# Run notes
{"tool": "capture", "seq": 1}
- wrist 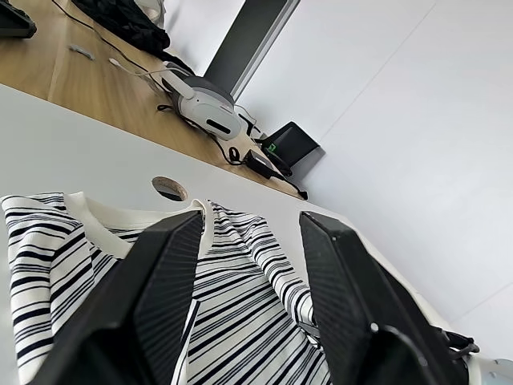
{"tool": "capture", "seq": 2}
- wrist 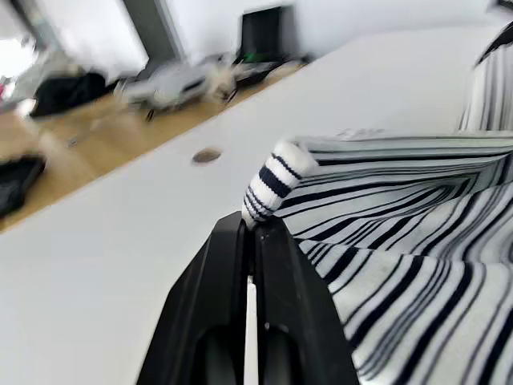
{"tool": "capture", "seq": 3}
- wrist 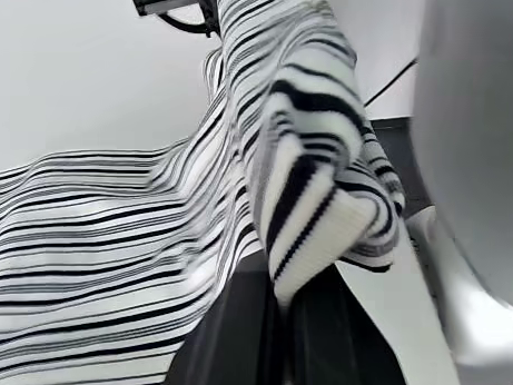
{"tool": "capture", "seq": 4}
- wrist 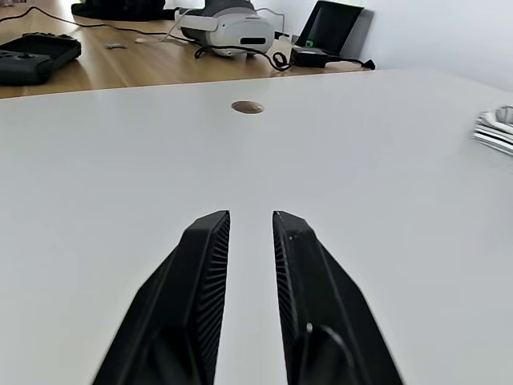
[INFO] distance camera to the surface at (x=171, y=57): 542 mm
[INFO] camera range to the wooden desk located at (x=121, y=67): 458 mm
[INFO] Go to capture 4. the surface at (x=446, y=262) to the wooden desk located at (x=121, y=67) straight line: 573 mm
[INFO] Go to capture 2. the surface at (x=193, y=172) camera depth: 390 mm
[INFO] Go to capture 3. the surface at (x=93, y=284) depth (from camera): 200 mm
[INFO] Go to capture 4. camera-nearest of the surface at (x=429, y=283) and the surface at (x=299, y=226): The surface at (x=299, y=226)
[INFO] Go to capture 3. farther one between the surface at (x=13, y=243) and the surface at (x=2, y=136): The surface at (x=2, y=136)
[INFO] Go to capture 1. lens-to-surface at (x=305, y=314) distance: 251 mm
